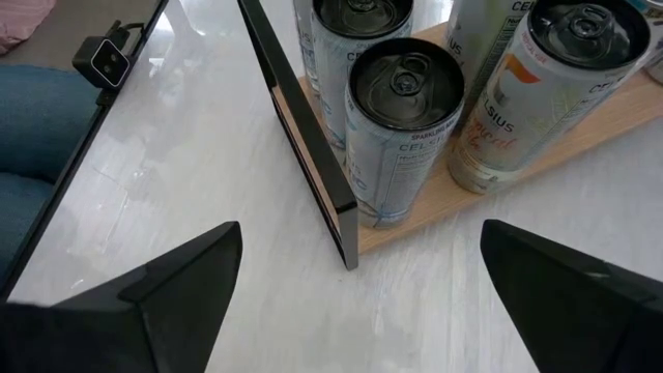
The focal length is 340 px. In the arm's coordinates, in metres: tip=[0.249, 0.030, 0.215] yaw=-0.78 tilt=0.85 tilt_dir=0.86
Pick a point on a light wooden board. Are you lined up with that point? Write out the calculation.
Light wooden board: at (634, 105)
Where the gripper would land if lowered vertically: (361, 320)
Gap right in the image ≈ 0.280 m
Gap up in the image ≈ 0.195 m
Image right, in the arm's axes = (cos(yaw), sin(yaw)) = (cos(-0.78), sin(-0.78)) = (0.711, -0.703)
Image up, in the arm's axes = (-sin(yaw), cos(yaw)) = (0.703, 0.711)
Move = gap right * image right + gap up * image up = 0.280 * (0.711, -0.703) + 0.195 * (0.703, 0.711) = (0.336, -0.058) m
Target = tip + move = (0.249, 0.030) + (0.336, -0.058) = (0.585, -0.028) m
Length of the move = sqrt(0.336^2 + (-0.058)^2) = 0.341 m
Lined up (within 0.02 m)? 0.341 >= 0.02, so no
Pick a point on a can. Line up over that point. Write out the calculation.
Can: at (406, 83)
Where the gripper would land if lowered vertically: (361, 320)
Gap right in the image ≈ 0.023 m
Gap up in the image ≈ 0.083 m
Image right, in the arm's axes = (cos(yaw), sin(yaw)) = (cos(-0.78), sin(-0.78)) = (0.711, -0.703)
Image up, in the arm's axes = (-sin(yaw), cos(yaw)) = (0.703, 0.711)
Move = gap right * image right + gap up * image up = 0.023 * (0.711, -0.703) + 0.083 * (0.703, 0.711) = (0.075, 0.043) m
Target = tip + move = (0.249, 0.030) + (0.075, 0.043) = (0.324, 0.073) m
Length of the move = sqrt(0.075^2 + 0.043^2) = 0.086 m
Lined up before the move (within 0.02 m)? 0.086 >= 0.02, so no
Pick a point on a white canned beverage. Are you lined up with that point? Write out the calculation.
White canned beverage: at (355, 24)
Where the gripper would land if lowered vertically: (361, 320)
Gap right in the image ≈ 0.001 m
Gap up in the image ≈ 0.124 m
Image right, in the arm's axes = (cos(yaw), sin(yaw)) = (cos(-0.78), sin(-0.78)) = (0.711, -0.703)
Image up, in the arm's axes = (-sin(yaw), cos(yaw)) = (0.703, 0.711)
Move = gap right * image right + gap up * image up = 0.001 * (0.711, -0.703) + 0.124 * (0.703, 0.711) = (0.088, 0.087) m
Target = tip + move = (0.249, 0.030) + (0.088, 0.087) = (0.337, 0.117) m
Length of the move = sqrt(0.088^2 + 0.087^2) = 0.124 m
Lined up (within 0.02 m)? 0.124 >= 0.02, so no
